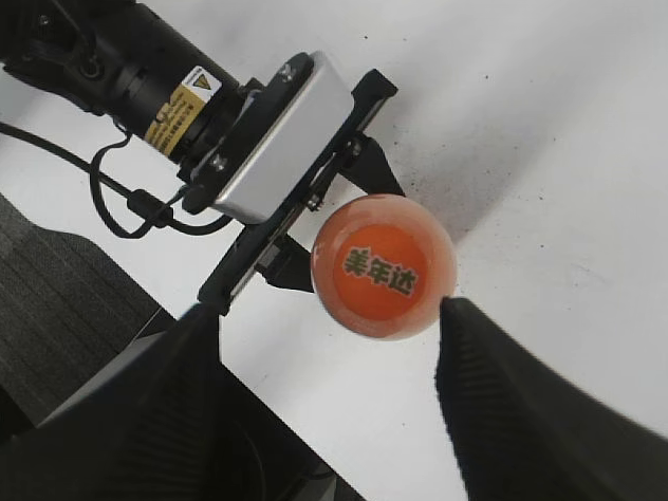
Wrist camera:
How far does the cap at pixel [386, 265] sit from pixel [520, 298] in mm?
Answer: 256
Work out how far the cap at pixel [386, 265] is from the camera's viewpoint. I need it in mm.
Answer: 152
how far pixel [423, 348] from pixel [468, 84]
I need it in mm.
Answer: 199
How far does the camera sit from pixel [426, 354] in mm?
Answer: 387
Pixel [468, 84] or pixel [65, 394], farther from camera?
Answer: pixel [65, 394]
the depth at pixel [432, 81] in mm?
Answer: 386
